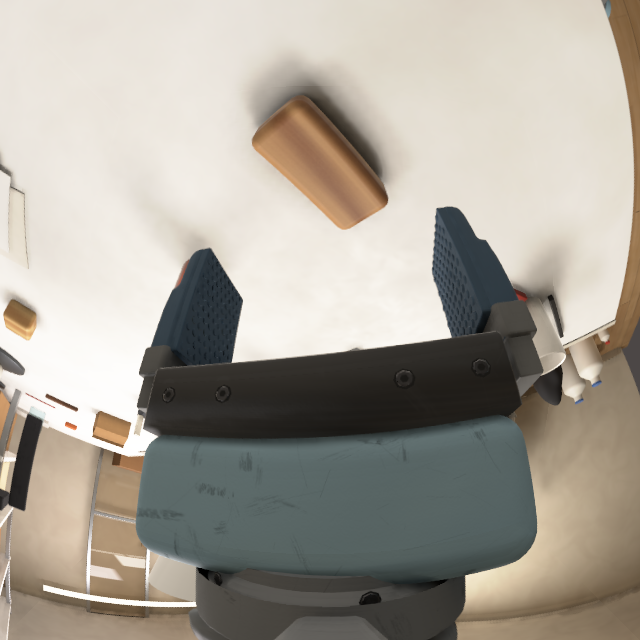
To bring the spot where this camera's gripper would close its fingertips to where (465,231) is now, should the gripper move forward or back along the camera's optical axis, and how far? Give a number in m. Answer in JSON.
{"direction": "back", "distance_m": 0.035}

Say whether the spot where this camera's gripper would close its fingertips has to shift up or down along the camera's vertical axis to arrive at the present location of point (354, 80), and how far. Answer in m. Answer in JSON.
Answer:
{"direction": "up", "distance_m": 0.173}

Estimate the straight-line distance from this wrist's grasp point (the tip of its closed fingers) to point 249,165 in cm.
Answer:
19.5

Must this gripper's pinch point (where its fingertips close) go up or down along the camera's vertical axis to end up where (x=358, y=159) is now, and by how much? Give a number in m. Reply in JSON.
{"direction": "up", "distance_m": 0.109}

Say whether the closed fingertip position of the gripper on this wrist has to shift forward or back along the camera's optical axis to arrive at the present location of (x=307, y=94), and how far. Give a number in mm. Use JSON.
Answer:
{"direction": "forward", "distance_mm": 76}

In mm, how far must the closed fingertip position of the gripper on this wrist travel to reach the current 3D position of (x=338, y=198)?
148

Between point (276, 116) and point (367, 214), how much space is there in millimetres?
122

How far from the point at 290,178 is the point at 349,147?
0.187ft

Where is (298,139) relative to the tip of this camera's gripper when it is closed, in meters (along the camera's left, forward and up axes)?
(0.020, 0.077, 0.115)

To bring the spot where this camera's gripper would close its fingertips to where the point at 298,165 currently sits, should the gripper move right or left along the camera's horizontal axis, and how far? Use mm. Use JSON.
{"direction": "left", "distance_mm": 21}

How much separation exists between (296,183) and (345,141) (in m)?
0.056

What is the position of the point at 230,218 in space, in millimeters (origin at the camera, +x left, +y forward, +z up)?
(100, 312, 114)

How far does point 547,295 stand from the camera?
16.10 inches

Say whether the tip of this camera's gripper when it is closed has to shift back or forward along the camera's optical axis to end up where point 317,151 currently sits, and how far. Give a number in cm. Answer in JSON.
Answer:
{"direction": "forward", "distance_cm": 8.6}

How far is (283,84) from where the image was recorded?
196 mm

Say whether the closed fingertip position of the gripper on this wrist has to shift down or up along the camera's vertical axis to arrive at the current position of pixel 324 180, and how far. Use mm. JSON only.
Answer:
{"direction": "up", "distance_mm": 92}

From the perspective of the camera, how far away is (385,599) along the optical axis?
35 mm

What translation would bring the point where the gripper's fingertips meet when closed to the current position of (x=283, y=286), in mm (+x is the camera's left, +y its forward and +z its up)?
(53, 276, 18)

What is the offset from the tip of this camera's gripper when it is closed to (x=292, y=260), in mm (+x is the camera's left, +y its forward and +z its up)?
(37, 237, 47)

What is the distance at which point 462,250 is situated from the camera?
89 mm
